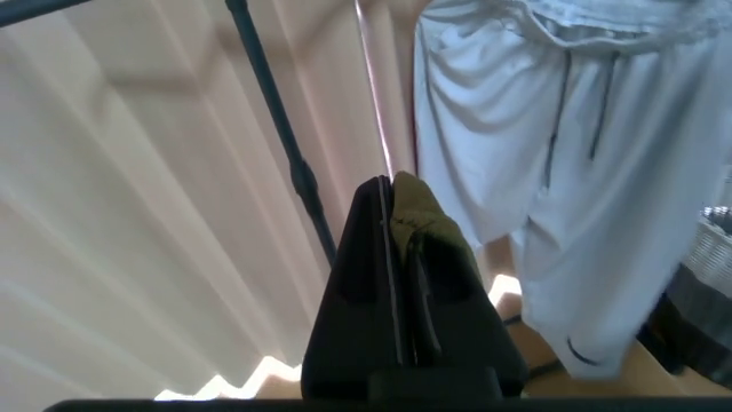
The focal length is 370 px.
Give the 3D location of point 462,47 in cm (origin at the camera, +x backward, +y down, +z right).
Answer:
(-58.2, -25.0, 16.3)

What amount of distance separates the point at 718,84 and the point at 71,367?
1.435 metres

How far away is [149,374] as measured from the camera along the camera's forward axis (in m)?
1.143

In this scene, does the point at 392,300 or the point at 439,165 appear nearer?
the point at 392,300

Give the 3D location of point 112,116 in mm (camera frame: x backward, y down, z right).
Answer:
(-611, -149, -402)

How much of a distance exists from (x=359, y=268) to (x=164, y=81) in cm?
64.4

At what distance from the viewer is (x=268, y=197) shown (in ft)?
2.669

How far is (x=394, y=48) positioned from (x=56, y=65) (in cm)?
51.8

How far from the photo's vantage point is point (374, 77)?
657 mm

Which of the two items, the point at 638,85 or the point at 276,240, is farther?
the point at 276,240

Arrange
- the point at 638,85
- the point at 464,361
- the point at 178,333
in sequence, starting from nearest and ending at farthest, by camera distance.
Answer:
the point at 464,361 → the point at 638,85 → the point at 178,333

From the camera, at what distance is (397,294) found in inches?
3.42

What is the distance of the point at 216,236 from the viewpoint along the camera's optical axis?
2.685 ft

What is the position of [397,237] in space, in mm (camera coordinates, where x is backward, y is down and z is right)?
(-101, 8, 10)

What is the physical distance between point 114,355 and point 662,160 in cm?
128.9

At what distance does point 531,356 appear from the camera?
1090mm

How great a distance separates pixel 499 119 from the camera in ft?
2.083

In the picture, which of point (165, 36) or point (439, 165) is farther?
point (439, 165)

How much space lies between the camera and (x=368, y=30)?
602mm

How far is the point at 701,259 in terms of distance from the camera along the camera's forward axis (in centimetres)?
81.1

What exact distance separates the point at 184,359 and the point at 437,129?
1.017 meters

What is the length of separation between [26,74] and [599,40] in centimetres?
80.3

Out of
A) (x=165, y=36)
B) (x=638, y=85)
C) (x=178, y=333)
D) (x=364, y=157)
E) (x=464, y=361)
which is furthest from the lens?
(x=178, y=333)
